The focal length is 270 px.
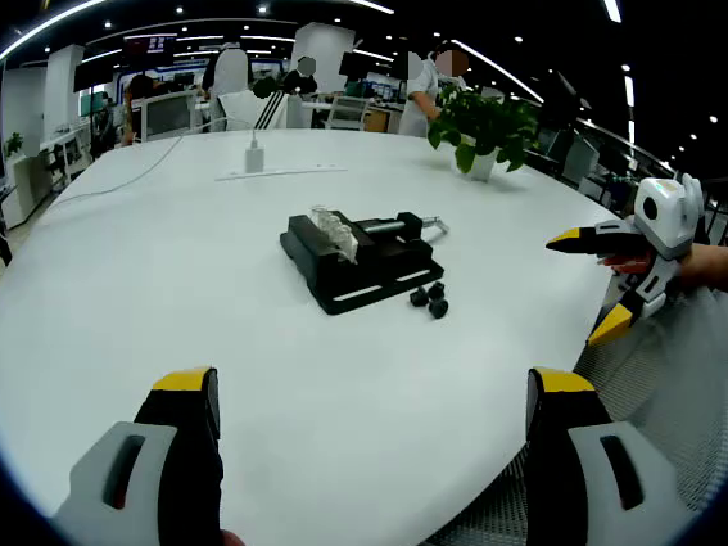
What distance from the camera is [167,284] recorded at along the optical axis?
219 millimetres

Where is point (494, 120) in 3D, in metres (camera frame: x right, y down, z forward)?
(0.369, -0.425, 0.612)

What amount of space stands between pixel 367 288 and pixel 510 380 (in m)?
0.16

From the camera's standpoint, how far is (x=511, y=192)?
74.2 centimetres

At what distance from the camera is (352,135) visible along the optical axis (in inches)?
41.39

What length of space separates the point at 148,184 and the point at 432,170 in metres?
0.74

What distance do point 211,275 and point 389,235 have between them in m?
0.20

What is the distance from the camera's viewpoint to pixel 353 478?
4.98 inches

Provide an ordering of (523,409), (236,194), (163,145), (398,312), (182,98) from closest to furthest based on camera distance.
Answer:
(523,409) → (398,312) → (236,194) → (163,145) → (182,98)

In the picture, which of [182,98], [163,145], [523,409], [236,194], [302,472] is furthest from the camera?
[182,98]

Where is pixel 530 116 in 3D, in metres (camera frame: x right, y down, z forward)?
(0.494, -0.455, 0.592)

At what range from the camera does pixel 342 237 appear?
24.6cm

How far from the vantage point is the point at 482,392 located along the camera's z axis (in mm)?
186

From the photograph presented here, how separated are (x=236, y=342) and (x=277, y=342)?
3.3 cm

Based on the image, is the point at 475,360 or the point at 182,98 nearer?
the point at 475,360

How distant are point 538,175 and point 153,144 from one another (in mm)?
1955

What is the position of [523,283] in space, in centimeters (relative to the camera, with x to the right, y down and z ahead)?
(21.5, 1.7, 32.3)

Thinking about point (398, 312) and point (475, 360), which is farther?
point (398, 312)

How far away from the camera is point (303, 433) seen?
0.478 feet

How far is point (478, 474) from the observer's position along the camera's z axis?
0.13 meters

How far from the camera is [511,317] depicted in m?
0.26

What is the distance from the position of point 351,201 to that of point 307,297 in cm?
24.6

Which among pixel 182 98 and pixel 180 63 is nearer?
pixel 182 98
